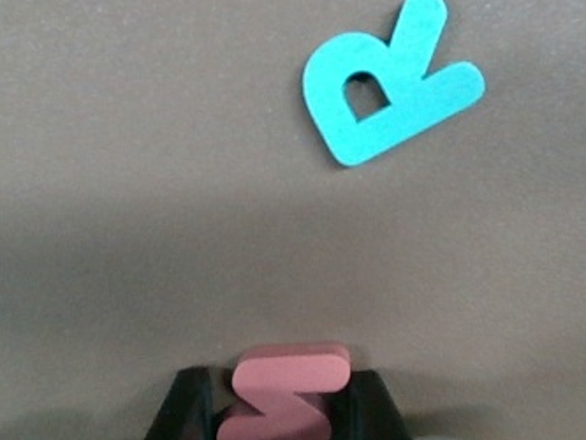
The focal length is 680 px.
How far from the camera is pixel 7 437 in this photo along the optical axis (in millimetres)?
171

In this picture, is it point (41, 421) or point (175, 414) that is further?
point (41, 421)

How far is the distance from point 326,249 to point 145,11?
6.5 centimetres

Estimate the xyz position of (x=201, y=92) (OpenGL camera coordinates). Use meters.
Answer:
(-0.020, 0.028, -0.147)

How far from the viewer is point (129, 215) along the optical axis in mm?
155

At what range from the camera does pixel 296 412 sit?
0.500 ft

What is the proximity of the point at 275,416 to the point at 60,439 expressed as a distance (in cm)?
5.5

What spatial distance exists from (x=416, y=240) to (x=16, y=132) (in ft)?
0.30

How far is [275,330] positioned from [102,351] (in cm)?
4.1

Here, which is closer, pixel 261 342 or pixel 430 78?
pixel 430 78

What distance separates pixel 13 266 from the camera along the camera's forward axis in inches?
6.33

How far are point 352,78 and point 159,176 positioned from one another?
4.8cm

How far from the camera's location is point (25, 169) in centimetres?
15.5

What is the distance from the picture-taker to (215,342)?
0.526 feet

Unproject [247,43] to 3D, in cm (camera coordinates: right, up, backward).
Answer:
(-1.0, 3.8, -14.4)

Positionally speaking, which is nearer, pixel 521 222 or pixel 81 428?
pixel 521 222

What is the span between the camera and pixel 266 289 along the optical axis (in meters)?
0.16

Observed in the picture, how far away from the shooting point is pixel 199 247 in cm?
15.5

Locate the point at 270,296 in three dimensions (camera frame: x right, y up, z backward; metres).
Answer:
(-0.005, -0.017, -0.156)

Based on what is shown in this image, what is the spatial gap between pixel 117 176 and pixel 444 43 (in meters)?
0.08

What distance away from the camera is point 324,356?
150 mm
